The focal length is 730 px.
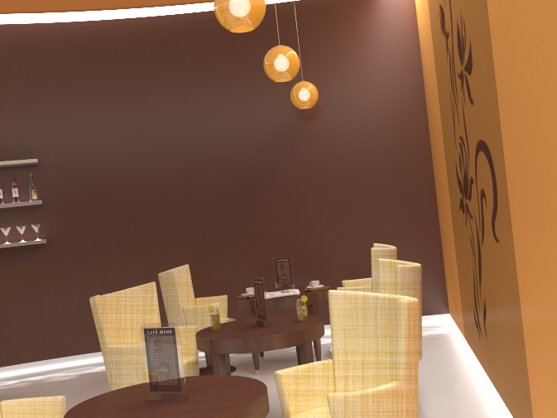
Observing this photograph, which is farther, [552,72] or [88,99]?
[88,99]

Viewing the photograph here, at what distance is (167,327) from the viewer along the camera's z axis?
317cm

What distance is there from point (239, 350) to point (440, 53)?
121 inches

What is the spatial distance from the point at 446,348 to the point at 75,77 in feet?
16.2

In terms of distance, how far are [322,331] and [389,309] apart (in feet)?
4.68

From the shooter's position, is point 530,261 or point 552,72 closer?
point 552,72

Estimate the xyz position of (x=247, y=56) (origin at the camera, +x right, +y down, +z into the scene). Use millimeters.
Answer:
(-348, -1736, 8362)

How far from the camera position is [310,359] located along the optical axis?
15.4 feet

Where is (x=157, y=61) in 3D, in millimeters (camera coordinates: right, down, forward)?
(-1372, -1674, 8349)

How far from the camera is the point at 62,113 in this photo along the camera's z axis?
8.18 m

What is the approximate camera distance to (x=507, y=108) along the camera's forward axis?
3.36 metres

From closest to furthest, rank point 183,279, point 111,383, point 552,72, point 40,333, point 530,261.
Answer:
point 552,72
point 530,261
point 111,383
point 183,279
point 40,333

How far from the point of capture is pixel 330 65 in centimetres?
830

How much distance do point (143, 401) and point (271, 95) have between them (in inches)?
219

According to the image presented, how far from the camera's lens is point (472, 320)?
5891mm

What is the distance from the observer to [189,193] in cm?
836

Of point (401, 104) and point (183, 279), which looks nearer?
point (183, 279)

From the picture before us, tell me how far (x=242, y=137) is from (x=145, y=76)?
130cm

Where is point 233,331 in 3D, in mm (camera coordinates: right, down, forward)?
(-297, 815, 4893)

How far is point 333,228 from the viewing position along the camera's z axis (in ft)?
27.3

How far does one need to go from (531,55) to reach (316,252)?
5.69 m

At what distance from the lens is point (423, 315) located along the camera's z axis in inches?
323

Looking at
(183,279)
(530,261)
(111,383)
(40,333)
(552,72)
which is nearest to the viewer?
(552,72)
